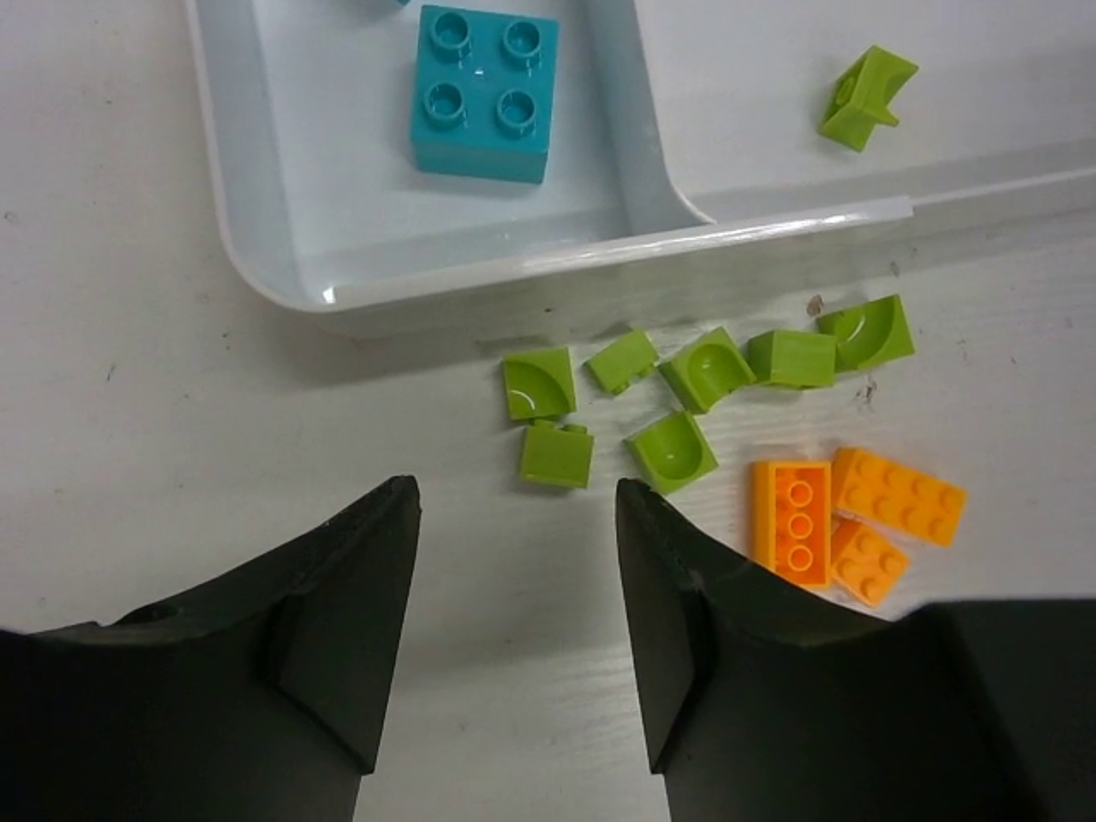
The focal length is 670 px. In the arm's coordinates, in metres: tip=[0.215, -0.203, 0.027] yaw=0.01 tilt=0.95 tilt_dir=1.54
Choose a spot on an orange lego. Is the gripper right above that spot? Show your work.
Orange lego: pixel (908, 500)
Spot straight below the gripper: (523, 489)
Offset right in the image ≈ 0.097 m
Offset up in the image ≈ -0.003 m
Image right, in the arm's axes = (cos(yaw), sin(yaw)) = (cos(0.01), sin(0.01)) = (1.000, 0.010)
Image up, in the arm's axes = (-sin(yaw), cos(yaw)) = (-0.010, 1.000)
Move = offset right · image right + offset up · image up = 0.097 · (1.000, 0.010) + (-0.003) · (-0.010, 1.000) = (0.097, -0.002) m
Goal = tip + move = (0.215, -0.203) + (0.097, -0.002) = (0.312, -0.205) m
Distance to move = √(0.097² + (-0.002)²) = 0.097 m
Lined up (within 0.02 m)? 0.097 ≥ 0.02, so no
